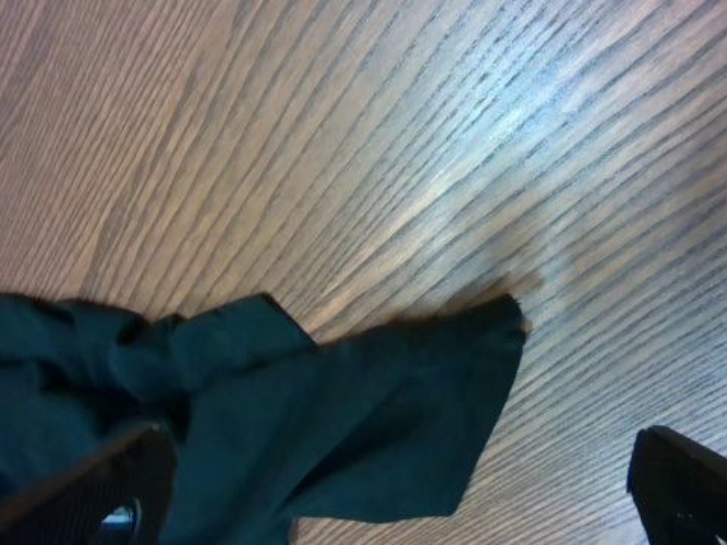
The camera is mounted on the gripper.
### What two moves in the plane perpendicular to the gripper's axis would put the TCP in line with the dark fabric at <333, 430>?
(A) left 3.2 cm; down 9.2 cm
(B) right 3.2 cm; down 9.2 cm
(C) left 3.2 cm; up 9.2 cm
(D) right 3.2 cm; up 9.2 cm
(A)

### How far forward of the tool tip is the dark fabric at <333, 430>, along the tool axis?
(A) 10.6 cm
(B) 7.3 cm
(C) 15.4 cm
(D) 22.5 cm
(A)

